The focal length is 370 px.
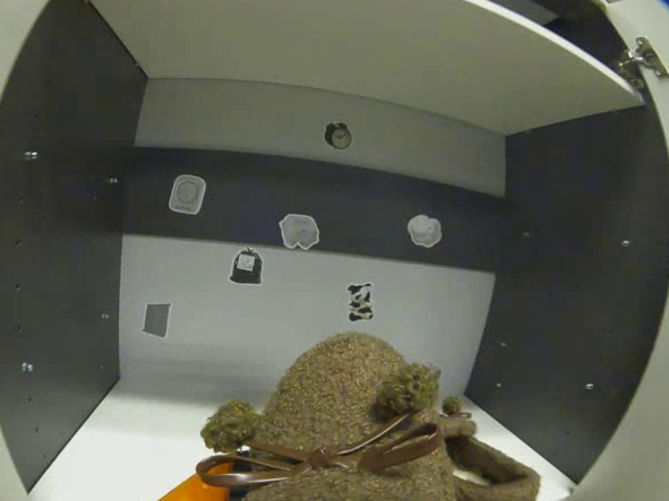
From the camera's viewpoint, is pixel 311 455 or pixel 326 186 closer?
pixel 311 455

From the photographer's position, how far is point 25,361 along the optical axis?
6.31 inches

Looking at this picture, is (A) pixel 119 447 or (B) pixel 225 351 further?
(B) pixel 225 351

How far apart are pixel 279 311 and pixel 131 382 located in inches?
8.55

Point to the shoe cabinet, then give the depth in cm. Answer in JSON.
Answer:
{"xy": [54, 249], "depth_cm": 20.7}

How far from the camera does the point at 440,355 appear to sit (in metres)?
0.471

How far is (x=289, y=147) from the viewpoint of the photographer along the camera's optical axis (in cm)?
39.1

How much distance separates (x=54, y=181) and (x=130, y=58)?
0.204m

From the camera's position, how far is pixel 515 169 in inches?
18.47

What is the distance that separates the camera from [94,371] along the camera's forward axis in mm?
293

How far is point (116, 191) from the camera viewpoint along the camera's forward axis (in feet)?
1.079

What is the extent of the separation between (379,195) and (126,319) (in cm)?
34.7

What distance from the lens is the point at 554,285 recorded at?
15.80 inches

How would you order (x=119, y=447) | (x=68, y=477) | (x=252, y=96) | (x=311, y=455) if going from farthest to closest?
1. (x=252, y=96)
2. (x=119, y=447)
3. (x=68, y=477)
4. (x=311, y=455)

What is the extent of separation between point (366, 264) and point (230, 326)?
0.597ft

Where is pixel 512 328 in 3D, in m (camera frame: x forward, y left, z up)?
(0.454, -0.254, -0.113)

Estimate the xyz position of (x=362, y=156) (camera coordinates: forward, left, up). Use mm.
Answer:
(409, -36, 123)

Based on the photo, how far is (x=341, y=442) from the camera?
109mm
